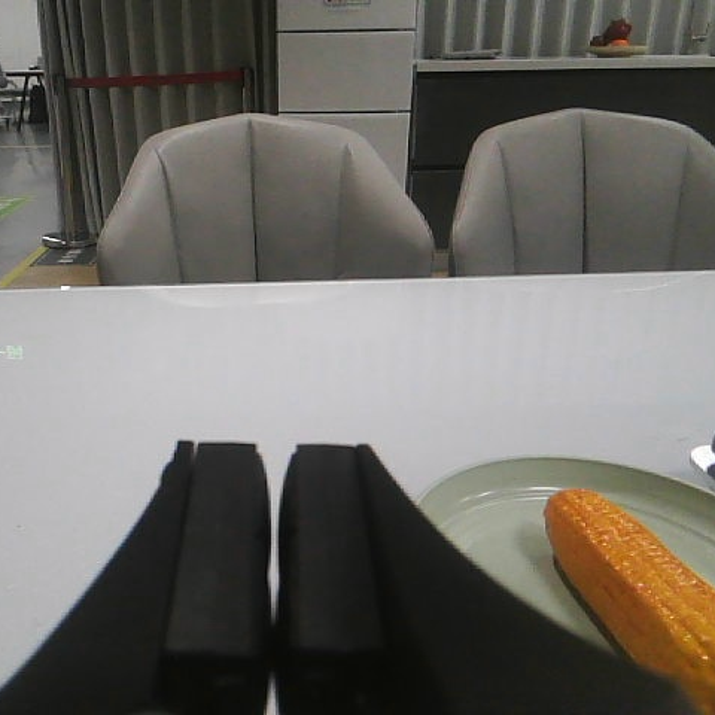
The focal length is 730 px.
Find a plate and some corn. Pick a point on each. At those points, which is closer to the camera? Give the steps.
Plate: at (486, 507), depth ≈ 42.1 cm
Corn: at (674, 624), depth ≈ 29.3 cm
Comparison: 29.3 < 42.1
Closer to the camera: corn
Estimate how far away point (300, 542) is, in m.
0.092
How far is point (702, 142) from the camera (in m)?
1.144
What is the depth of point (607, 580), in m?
0.328
